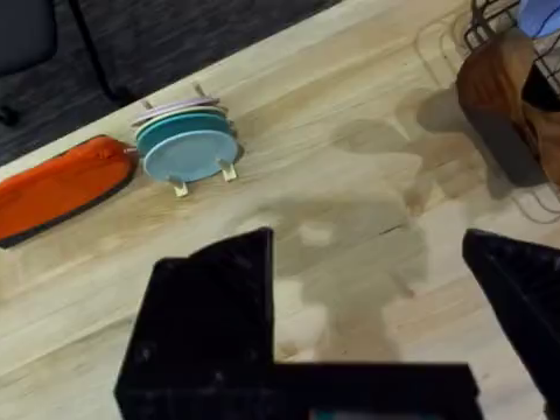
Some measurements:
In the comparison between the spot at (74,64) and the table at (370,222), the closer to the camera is the table at (370,222).
